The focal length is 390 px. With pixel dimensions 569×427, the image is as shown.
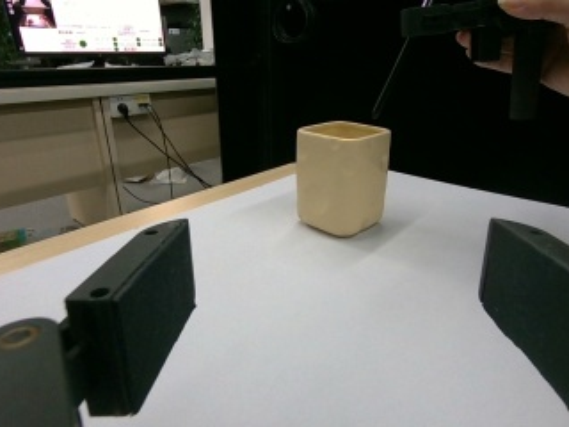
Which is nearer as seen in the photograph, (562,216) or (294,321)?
(294,321)

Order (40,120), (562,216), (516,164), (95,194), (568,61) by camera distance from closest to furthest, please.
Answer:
(568,61), (562,216), (516,164), (40,120), (95,194)

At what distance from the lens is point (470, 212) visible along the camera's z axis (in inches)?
18.98

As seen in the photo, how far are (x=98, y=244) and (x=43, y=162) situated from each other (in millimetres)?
1203

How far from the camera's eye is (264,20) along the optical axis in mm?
1313

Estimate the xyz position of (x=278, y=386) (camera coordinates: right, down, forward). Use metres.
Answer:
(-0.003, 0.106, 0.236)

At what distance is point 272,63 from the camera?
53.01 inches

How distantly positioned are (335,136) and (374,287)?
0.652 ft

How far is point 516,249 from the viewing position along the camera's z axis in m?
0.087

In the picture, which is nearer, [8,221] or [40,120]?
[40,120]

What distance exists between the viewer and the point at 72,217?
1.976 meters

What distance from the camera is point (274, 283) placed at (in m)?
0.340

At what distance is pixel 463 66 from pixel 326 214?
0.752 metres

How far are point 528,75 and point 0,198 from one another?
5.058ft

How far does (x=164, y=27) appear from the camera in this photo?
1719mm

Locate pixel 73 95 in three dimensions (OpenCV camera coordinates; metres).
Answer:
(-0.704, -0.397, 1.331)

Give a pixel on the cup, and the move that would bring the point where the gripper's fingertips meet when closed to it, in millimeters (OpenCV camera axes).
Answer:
(342, 178), offset (42, -42, 274)

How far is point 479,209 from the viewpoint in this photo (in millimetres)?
495
